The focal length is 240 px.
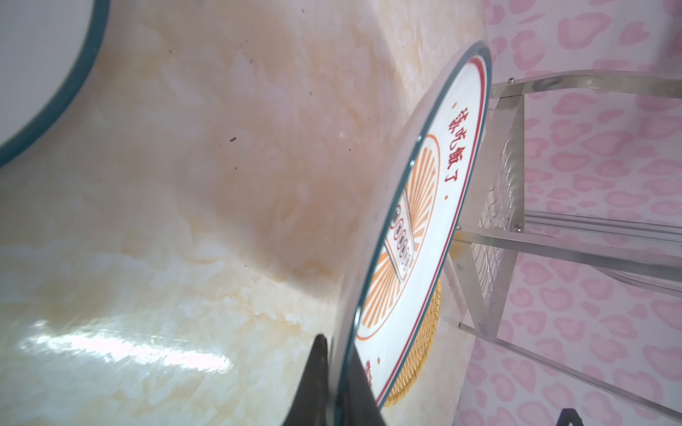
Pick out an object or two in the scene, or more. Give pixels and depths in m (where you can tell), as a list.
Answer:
- dark-rimmed white plate (36, 74)
- white orange-sunburst plate (417, 229): 0.161 m

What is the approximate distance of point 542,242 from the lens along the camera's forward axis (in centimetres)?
22.8

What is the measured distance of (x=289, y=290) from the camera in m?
0.186

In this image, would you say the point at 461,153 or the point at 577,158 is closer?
the point at 461,153

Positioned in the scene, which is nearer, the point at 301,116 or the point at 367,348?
the point at 367,348

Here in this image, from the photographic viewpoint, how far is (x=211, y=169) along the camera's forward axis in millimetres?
135

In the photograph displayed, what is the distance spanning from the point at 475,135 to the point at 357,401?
0.171 metres

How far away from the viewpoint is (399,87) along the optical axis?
259 millimetres

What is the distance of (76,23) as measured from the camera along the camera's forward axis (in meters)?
0.092

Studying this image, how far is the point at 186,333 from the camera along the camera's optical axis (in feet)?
0.449

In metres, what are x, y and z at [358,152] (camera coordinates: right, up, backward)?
(0.024, 0.053, -0.225)

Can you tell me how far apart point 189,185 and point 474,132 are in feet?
0.600

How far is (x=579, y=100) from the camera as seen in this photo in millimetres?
486

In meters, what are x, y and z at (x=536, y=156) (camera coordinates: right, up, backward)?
(0.541, 0.140, -0.631)

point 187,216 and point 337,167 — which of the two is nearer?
point 187,216

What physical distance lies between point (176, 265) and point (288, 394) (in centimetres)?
14.3

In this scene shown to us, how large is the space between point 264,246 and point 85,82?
0.366ft

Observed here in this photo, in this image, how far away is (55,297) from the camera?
0.099 m
